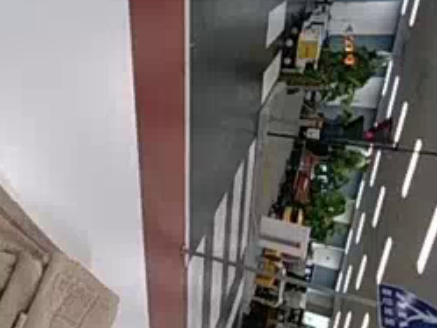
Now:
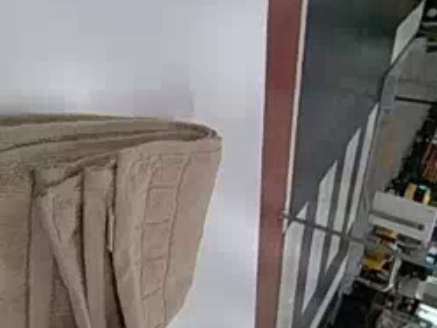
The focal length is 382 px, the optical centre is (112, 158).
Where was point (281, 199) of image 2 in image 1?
[181, 232]
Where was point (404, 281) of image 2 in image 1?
[290, 294]
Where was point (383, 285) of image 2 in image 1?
[274, 300]
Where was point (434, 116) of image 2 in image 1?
[298, 147]
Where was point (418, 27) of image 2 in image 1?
[278, 73]
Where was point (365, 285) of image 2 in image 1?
[260, 303]
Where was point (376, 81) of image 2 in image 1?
[252, 118]
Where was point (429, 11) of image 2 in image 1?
[284, 60]
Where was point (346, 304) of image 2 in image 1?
[246, 323]
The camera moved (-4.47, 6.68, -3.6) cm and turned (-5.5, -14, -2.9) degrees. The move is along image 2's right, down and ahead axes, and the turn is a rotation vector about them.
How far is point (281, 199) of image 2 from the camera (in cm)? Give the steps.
Match in image 1: (181, 232)
Lens distortion: small
Without the rotation = (181, 232) rotated by (5.5, 14, 2.9) degrees = (279, 205)
Shift in y = 205 - 199 = 6 px, too small to triangulate
Depth by eye ≈ 330.9 cm
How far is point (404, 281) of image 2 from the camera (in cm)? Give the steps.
Match in image 1: (290, 294)
Lens distortion: small
Without the rotation = (290, 294) rotated by (5.5, 14, 2.9) degrees = (405, 284)
Shift in y = 284 - 281 = 3 px, too small to triangulate
Depth by eye ≈ 860.2 cm
